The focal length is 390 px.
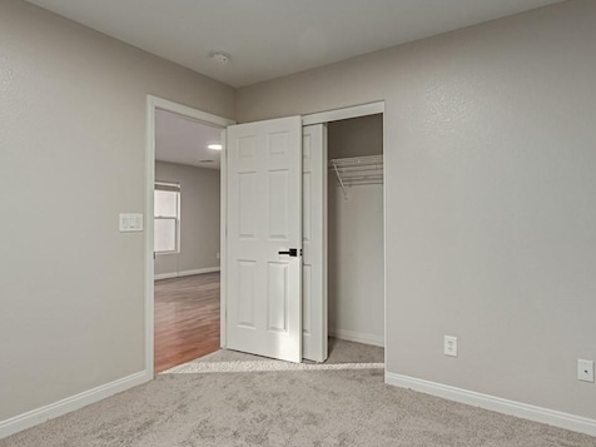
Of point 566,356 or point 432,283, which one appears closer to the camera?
point 566,356

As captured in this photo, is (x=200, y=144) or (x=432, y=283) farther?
(x=200, y=144)

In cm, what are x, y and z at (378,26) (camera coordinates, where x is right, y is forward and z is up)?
(52, 249, 127)

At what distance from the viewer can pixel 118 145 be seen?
9.00 ft

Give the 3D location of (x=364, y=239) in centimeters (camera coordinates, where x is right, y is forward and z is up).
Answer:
(65, 378, -16)

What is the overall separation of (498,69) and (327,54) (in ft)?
3.93

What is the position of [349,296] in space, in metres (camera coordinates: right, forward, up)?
(0.52, 3.89, -0.72)

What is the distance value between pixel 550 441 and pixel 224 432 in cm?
173

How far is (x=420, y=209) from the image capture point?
266cm

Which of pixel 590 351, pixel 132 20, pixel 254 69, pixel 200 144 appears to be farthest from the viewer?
pixel 200 144

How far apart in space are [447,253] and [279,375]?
1.53 m

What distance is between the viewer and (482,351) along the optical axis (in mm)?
2439

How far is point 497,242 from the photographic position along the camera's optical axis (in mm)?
2368

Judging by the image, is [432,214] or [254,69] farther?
[254,69]

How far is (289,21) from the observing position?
8.06ft

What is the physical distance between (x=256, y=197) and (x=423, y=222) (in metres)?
1.47

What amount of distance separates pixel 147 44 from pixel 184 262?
252 inches

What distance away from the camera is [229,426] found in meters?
2.25

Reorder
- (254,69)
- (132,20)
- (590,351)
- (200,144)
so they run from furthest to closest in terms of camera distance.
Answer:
(200,144)
(254,69)
(132,20)
(590,351)

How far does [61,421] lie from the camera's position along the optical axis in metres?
2.36

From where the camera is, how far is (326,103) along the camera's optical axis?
122 inches

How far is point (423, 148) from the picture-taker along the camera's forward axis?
8.69 feet

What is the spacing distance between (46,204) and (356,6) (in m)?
2.16
